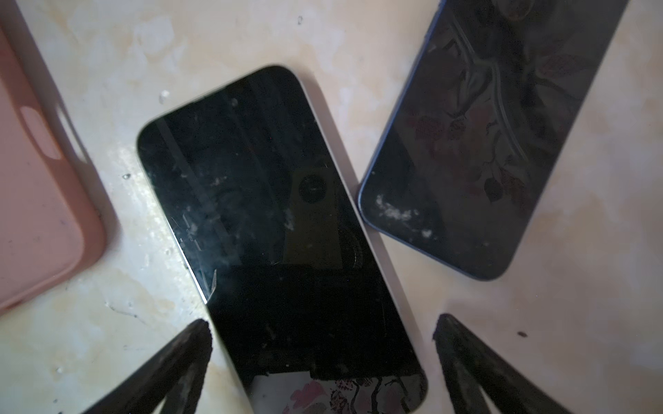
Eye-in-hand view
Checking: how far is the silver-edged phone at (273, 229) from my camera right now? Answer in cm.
Roughly 9.7 centimeters.
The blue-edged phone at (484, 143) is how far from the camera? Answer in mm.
That's 101 millimeters.
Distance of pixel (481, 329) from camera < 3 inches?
nope
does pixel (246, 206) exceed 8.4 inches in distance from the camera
nope
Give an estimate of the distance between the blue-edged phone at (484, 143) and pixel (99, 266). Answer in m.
About 0.176 meters.
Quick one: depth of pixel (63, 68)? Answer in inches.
The camera is 4.0 inches from pixel (63, 68).
